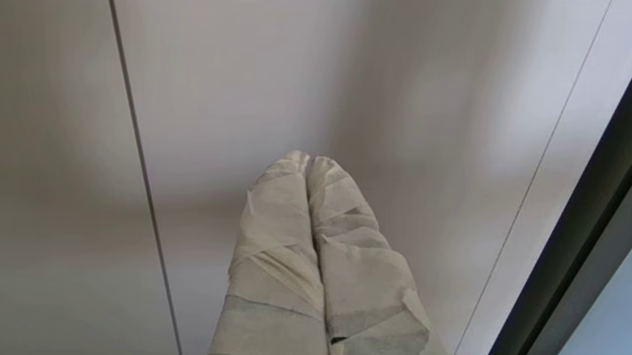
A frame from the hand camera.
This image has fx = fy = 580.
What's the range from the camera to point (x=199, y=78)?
53.6 cm

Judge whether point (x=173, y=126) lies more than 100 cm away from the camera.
no

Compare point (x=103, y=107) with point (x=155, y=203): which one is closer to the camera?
point (x=103, y=107)

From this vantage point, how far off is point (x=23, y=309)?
69.9 cm

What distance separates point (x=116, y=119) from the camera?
54.2 cm

